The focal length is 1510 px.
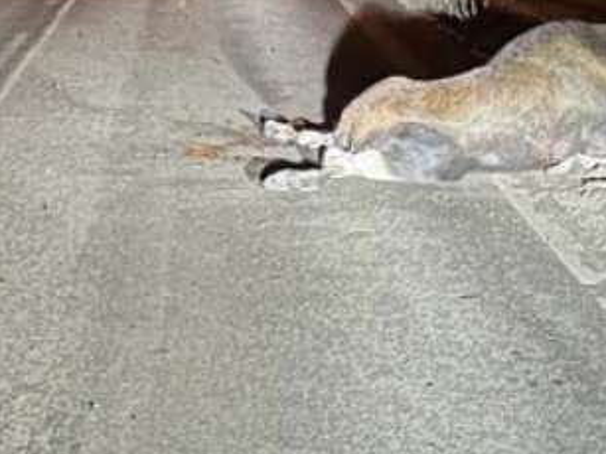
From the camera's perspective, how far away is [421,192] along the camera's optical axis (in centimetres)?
919

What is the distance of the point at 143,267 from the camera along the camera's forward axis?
25.1 ft

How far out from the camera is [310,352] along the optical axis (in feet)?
20.7

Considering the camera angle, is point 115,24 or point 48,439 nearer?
point 48,439

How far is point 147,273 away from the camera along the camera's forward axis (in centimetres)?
754

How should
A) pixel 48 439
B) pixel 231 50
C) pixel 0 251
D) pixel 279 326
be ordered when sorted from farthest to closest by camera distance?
pixel 231 50 > pixel 0 251 > pixel 279 326 > pixel 48 439

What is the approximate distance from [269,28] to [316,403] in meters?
11.5

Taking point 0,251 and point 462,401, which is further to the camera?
point 0,251

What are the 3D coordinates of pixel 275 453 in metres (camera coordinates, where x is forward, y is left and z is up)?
(5.28, 0.09, -0.77)

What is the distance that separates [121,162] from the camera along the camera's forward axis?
33.1 ft

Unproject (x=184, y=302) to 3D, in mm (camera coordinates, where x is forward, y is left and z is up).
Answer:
(7038, 530, -342)

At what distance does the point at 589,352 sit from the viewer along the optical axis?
20.2 feet

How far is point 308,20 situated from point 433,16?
155 cm

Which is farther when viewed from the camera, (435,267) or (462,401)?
(435,267)

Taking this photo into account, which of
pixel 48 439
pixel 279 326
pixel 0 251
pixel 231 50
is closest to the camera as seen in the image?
pixel 48 439

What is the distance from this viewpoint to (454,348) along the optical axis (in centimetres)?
631

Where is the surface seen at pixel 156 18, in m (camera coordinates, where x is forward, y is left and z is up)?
(17.98, 1.70, 2.44)

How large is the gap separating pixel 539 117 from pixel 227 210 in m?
2.05

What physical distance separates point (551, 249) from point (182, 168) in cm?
299

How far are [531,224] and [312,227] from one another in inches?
47.7

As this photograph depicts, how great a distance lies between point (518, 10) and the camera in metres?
15.6

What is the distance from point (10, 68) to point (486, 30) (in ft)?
16.8

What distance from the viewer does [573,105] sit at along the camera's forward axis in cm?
936
